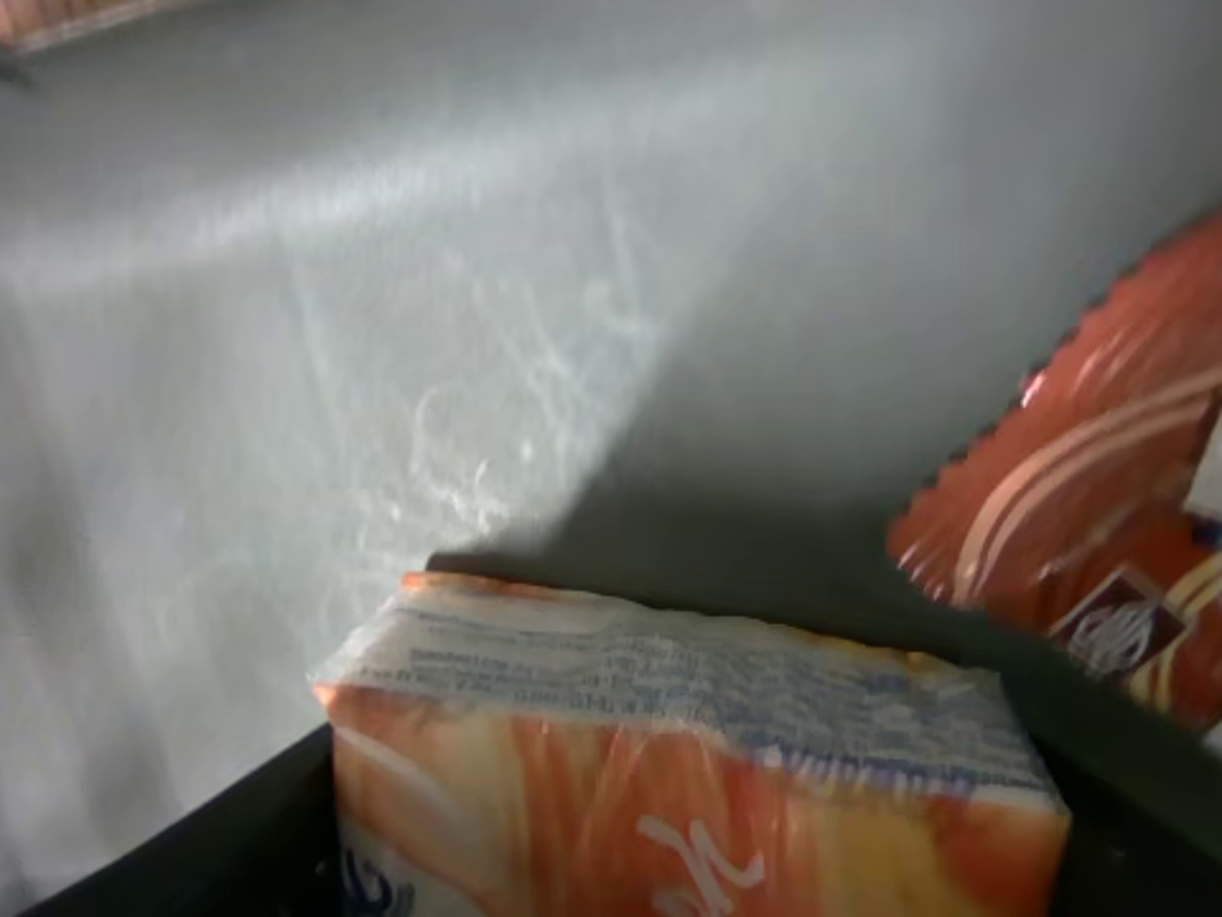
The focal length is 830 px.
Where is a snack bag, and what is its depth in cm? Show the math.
Position in the image: (614, 760)
Edge pixels: (334, 745), (1027, 745)
Apparent span = 1027 - 334 = 693 px
True span ≈ 6.2 cm
Distance from the camera = focal length * true span / apparent span = 830 * 6.2 / 693 = 7.4 cm
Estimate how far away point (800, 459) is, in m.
0.090
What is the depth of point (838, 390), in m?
0.088
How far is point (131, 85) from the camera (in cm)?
9.1
